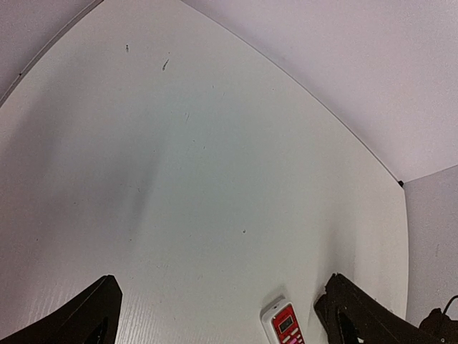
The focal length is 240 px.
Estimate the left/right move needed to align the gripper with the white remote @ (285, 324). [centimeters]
8.8 centimetres right
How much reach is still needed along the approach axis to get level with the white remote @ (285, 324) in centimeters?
10.5 centimetres
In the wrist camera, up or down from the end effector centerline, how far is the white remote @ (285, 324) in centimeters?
23.3 centimetres down
